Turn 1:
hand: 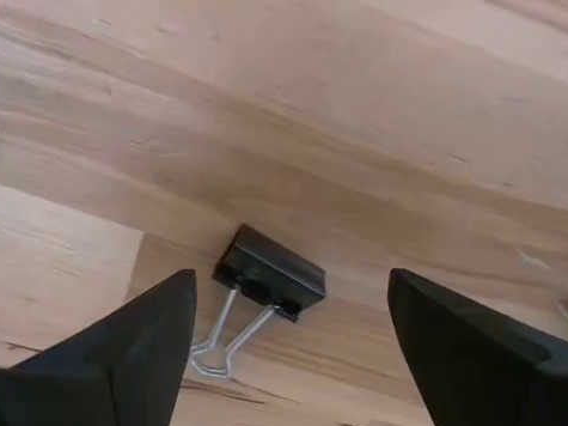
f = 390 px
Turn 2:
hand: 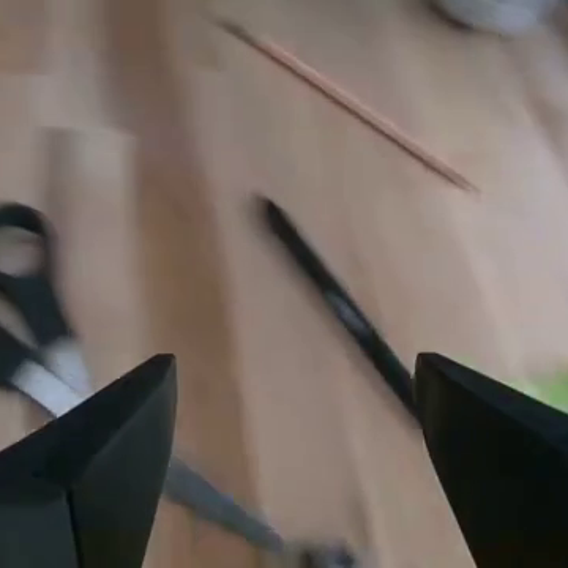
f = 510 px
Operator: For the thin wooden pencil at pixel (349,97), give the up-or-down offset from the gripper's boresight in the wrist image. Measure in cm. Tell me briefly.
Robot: Estimate: 5.3 centimetres up.
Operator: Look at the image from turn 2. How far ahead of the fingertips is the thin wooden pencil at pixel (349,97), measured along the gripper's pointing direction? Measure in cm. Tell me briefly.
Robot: Estimated 23.2 centimetres.
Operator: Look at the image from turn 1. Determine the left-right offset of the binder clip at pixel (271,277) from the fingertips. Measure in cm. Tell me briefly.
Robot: 0.8 centimetres left, approximately.
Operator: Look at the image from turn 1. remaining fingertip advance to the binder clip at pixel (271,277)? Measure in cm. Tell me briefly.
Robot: It's 1.5 centimetres.
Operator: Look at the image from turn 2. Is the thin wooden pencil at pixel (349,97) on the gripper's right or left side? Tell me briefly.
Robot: Right, no doubt.
